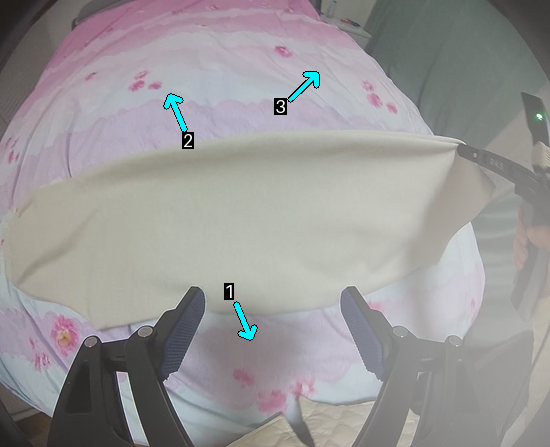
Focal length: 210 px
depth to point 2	0.312 metres
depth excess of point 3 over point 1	0.131 metres
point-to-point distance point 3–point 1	0.552 metres
